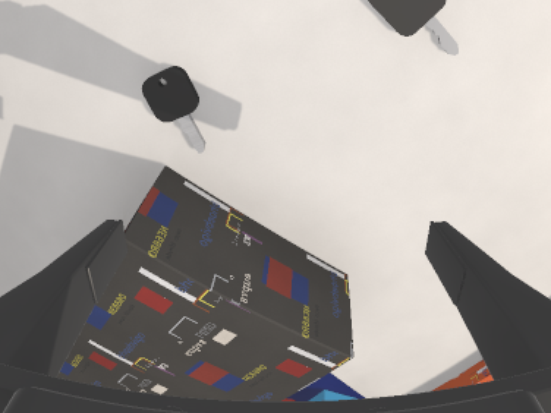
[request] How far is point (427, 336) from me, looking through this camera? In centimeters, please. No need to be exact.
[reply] Approx. 26 cm
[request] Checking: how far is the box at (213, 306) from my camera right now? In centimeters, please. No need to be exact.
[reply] Approx. 17 cm
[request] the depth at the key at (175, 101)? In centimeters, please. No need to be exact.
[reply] Approx. 18 cm
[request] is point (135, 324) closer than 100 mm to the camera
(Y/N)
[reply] N
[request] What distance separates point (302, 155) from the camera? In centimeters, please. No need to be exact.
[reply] Approx. 19 cm
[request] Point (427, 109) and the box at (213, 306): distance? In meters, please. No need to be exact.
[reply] Approx. 0.12 m
